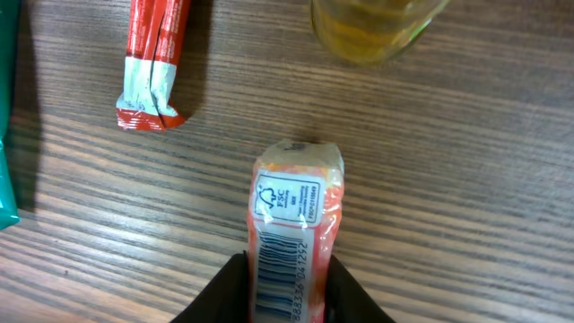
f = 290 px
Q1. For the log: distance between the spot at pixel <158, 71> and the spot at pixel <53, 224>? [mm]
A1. 116 mm.

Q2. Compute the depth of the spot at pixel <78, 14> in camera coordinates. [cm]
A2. 14.0 cm.

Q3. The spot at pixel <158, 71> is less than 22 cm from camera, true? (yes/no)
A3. Yes.

